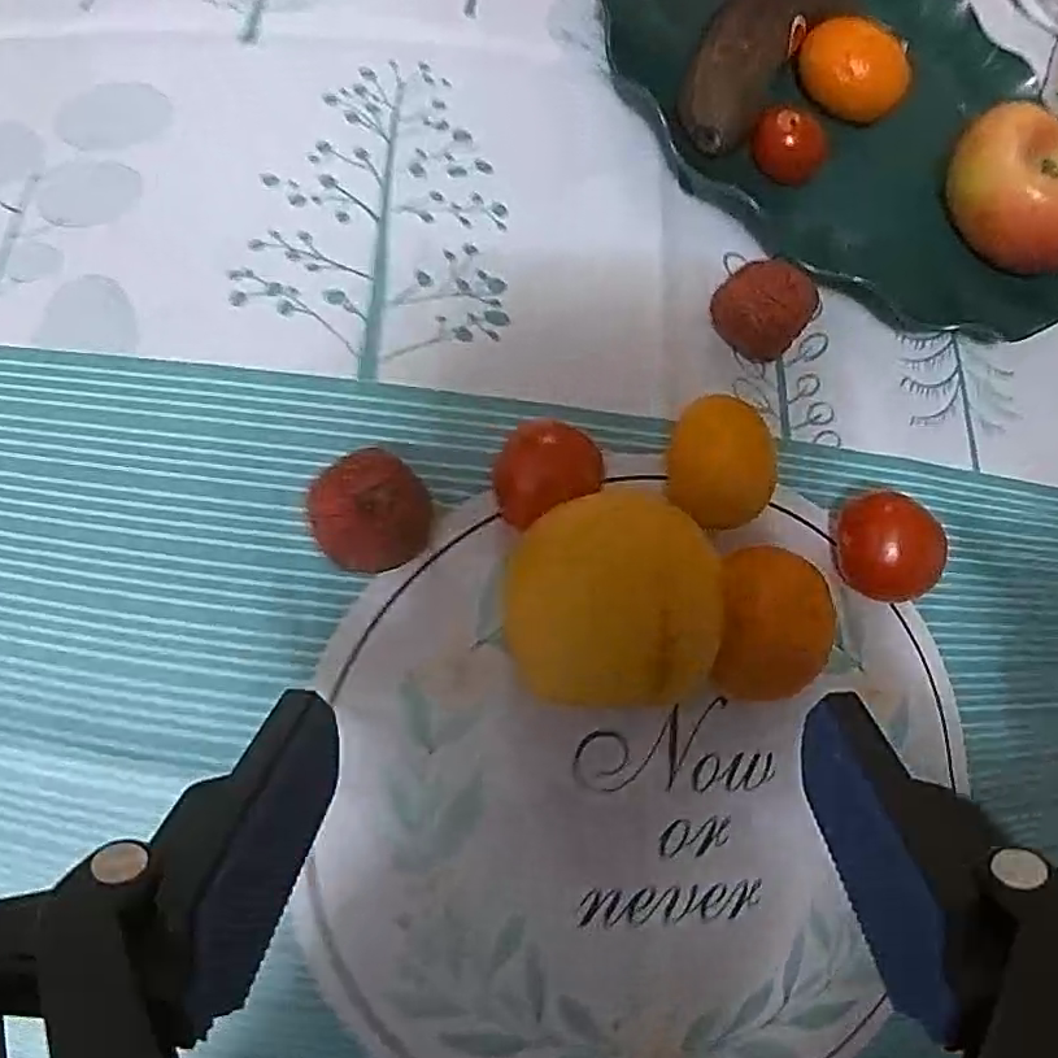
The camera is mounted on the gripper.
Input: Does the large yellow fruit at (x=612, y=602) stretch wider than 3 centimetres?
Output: yep
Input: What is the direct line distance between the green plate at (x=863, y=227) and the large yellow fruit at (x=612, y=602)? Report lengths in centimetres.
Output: Around 19.4 centimetres, point to point.
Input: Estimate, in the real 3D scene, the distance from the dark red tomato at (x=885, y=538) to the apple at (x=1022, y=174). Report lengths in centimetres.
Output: Straight line: 15.7 centimetres.
